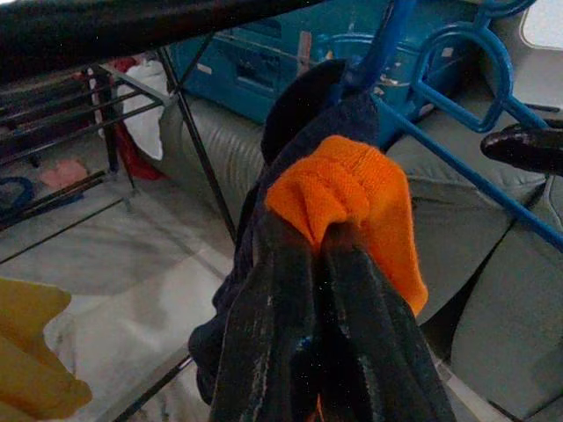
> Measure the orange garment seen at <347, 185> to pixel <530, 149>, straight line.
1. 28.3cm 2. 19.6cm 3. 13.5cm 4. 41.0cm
3.
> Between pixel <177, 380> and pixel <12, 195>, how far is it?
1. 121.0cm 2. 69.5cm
2.
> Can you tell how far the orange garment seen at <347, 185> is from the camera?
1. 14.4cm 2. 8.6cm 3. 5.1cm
2.
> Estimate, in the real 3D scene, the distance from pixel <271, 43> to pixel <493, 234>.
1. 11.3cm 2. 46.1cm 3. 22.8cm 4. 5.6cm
2.
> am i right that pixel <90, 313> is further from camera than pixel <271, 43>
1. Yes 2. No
1.
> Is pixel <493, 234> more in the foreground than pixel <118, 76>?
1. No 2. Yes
2.
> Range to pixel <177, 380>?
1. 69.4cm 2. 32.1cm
1.
